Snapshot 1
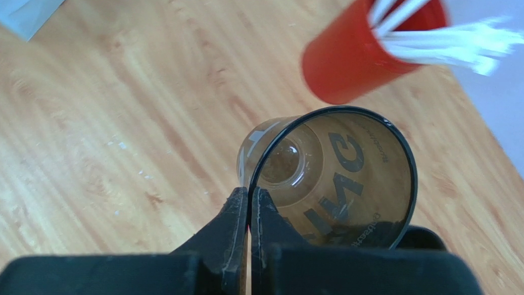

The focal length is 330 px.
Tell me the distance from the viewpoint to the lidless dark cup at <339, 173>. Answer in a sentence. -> The depth is 194 mm.
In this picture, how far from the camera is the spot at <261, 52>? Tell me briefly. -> Roughly 455 mm from the viewpoint.
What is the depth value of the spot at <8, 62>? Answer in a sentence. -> I'd estimate 357 mm.
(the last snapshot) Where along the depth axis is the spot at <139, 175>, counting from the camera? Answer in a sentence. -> It's about 384 mm away.
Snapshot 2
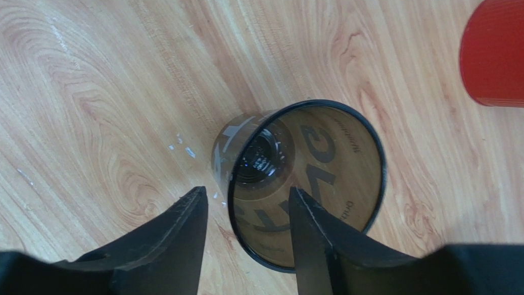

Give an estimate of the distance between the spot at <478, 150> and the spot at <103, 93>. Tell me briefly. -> Looks like 353 mm.
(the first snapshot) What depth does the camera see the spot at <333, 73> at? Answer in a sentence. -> It's 411 mm away.
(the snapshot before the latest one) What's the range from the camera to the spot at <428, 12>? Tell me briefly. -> Approximately 363 mm.
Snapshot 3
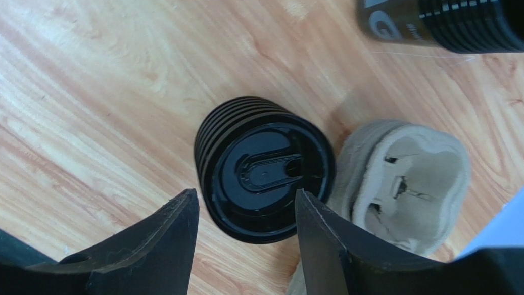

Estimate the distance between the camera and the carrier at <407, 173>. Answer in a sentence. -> It's 298 mm away.
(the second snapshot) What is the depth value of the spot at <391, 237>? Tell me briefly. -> Roughly 318 mm.
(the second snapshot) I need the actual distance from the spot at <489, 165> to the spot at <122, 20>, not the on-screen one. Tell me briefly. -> 374 mm or so.
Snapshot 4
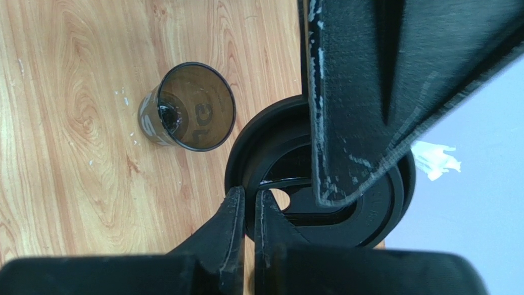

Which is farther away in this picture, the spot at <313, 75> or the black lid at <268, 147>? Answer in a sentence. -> The farther one is the black lid at <268, 147>.
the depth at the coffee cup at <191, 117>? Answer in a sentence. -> The coffee cup at <191, 117> sits about 399 mm away.
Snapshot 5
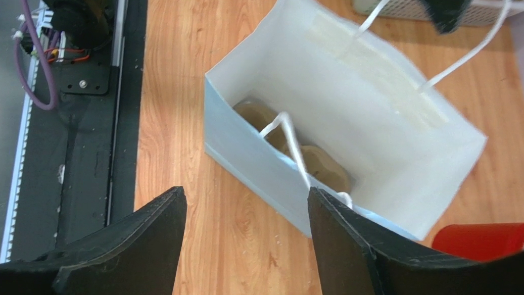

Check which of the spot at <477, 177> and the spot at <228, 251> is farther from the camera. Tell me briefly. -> Farther: the spot at <477, 177>
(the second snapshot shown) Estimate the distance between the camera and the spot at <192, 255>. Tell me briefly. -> Somewhere near 113 mm.
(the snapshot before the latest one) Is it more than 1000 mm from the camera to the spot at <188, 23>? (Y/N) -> N
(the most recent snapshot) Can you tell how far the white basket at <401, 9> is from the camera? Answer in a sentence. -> The depth is 589 mm.
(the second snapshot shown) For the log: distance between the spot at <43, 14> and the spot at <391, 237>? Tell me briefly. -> Close to 329 mm.
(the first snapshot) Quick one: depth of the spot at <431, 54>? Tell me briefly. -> 321 mm from the camera.
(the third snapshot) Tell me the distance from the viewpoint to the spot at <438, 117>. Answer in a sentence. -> I'd estimate 347 mm.
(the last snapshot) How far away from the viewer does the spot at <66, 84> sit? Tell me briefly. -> Close to 479 mm.
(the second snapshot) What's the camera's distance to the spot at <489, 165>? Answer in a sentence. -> That's 352 mm.
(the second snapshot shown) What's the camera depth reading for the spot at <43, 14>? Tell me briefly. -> 183 mm.
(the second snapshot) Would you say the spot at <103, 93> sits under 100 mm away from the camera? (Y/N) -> N
